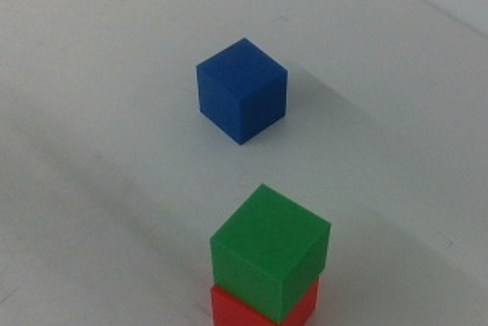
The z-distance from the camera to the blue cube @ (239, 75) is 55.1 centimeters.
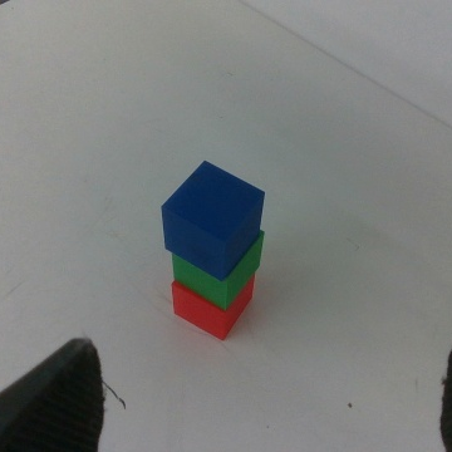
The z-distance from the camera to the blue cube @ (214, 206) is 36.8 centimeters.
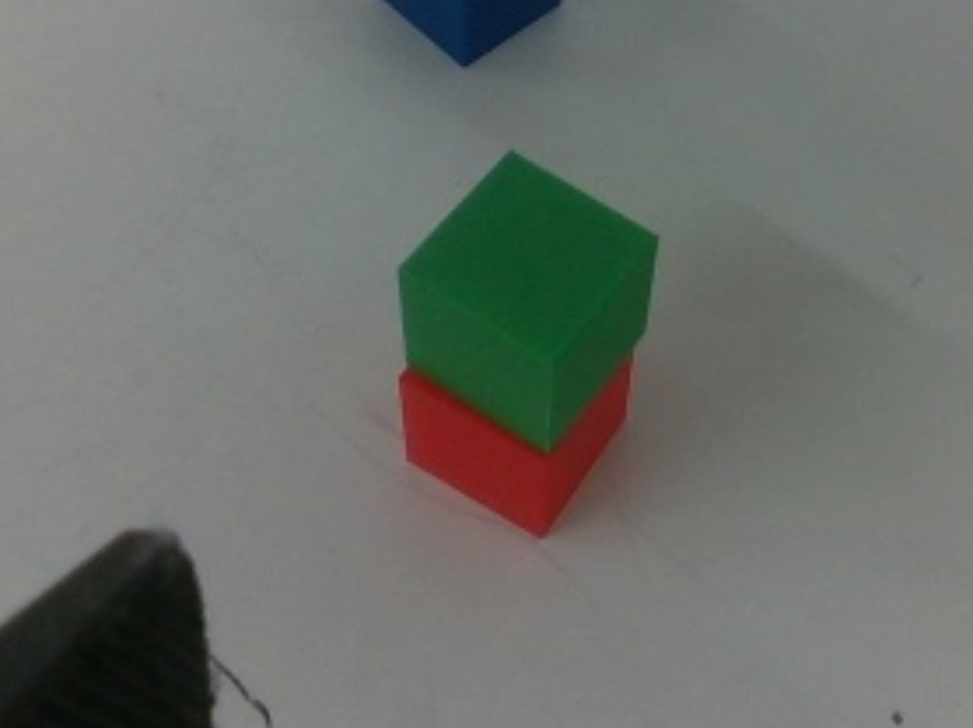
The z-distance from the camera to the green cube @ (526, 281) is 40.9 centimeters.
